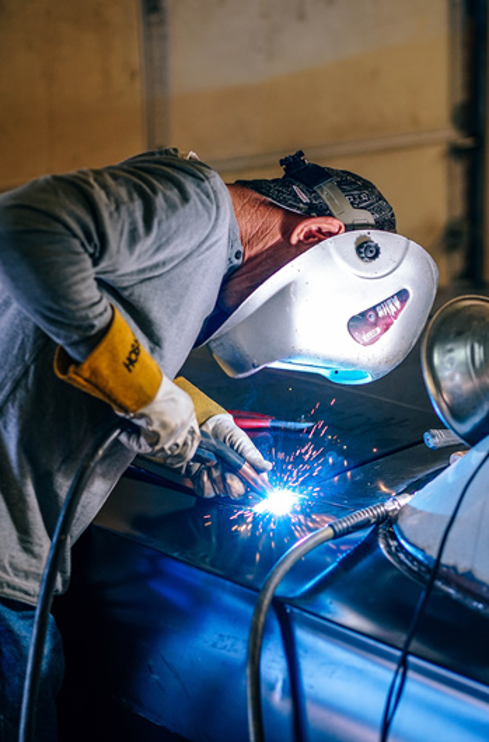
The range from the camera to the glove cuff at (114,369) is 5 ft.
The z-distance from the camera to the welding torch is 6 ft.
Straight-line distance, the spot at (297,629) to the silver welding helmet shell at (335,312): 2 ft.
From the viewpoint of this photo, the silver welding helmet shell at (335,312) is 6 ft away.
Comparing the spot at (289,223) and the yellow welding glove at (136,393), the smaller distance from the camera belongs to the yellow welding glove at (136,393).
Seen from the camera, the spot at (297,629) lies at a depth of 5 ft.
